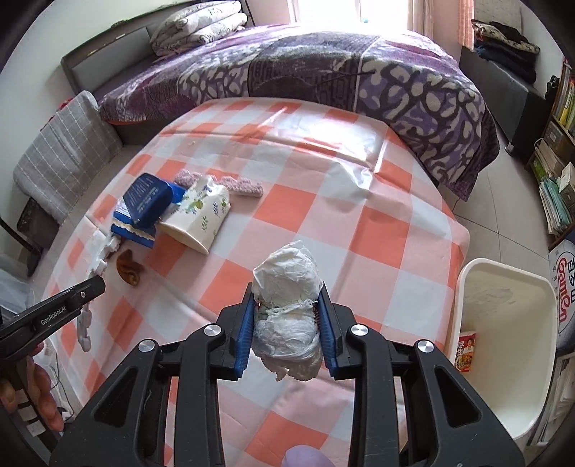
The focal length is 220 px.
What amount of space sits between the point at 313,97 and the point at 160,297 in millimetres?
455

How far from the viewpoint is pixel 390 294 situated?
0.604 ft

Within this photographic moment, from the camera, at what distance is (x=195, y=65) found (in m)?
0.513

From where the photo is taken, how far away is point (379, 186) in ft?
0.802

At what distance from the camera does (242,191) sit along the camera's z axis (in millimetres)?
262

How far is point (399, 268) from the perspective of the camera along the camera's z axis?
19.5 centimetres

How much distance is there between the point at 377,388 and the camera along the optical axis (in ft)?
0.158

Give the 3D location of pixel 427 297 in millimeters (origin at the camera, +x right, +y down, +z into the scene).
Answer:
(133, 60, 175)

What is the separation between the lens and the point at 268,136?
1.032ft

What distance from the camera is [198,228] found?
0.216 metres

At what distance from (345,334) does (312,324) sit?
1.8 cm

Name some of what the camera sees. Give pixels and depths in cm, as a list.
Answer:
- crumpled white tissue wad (288, 287): 9.9 cm

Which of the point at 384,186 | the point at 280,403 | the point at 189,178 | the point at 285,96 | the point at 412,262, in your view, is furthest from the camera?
the point at 285,96

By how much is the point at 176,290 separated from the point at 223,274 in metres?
0.058

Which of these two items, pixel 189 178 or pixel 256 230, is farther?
pixel 189 178

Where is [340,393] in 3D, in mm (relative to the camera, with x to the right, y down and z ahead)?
(44, 132, 146)

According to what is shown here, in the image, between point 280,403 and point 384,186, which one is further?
point 384,186

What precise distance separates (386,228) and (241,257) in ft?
0.508
